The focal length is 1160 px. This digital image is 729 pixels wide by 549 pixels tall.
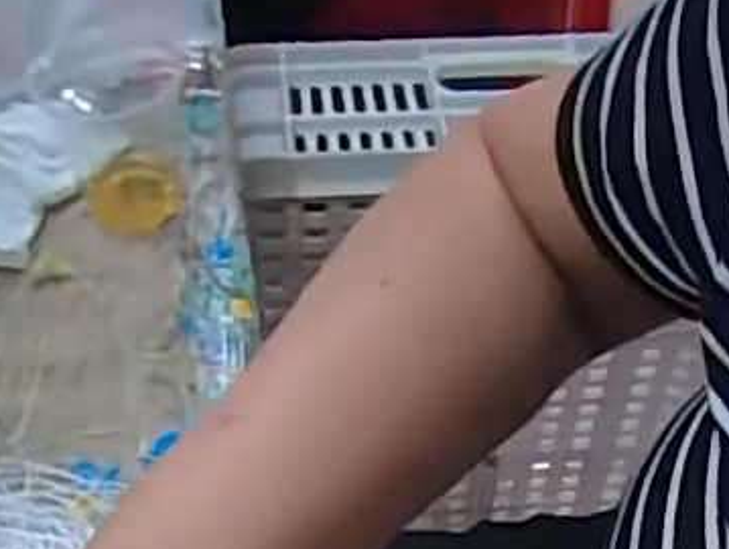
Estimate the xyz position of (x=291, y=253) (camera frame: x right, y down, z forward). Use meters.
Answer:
(-0.046, -0.013, 0.725)

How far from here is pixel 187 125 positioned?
59.0cm

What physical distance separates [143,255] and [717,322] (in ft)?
1.122

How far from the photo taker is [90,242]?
534mm

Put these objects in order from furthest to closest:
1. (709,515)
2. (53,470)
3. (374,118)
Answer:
(374,118)
(53,470)
(709,515)

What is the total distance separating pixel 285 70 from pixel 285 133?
0.059 m

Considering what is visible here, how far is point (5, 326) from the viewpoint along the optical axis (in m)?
0.501

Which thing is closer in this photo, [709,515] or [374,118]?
[709,515]

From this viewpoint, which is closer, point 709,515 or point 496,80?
point 709,515

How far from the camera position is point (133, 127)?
22.44 inches

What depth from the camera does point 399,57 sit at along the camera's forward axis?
767 millimetres

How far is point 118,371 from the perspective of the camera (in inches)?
19.13

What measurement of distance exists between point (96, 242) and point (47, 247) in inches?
0.88

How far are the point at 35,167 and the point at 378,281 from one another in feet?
0.912

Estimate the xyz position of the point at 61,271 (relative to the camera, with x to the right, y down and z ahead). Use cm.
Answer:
(-13.5, -0.1, 52.0)

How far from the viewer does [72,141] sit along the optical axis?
1.835 ft

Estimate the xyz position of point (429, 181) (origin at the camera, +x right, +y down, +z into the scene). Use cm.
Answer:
(2.0, -2.8, 35.4)

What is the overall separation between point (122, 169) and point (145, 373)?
122 mm

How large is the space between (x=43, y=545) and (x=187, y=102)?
26.4 centimetres

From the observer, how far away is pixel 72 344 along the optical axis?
49.1cm

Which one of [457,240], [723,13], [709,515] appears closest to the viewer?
[709,515]

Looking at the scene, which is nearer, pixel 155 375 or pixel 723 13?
pixel 723 13

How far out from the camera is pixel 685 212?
0.286 m
